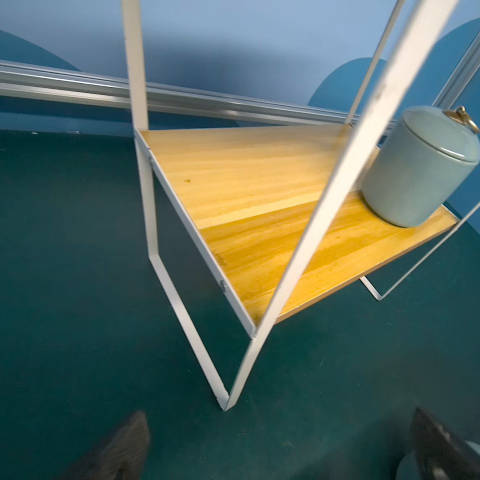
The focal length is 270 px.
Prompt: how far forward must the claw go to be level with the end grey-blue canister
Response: 15.4 cm

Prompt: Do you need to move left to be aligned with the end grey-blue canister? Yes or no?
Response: no

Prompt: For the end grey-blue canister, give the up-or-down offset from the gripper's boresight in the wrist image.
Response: 6.3 cm up

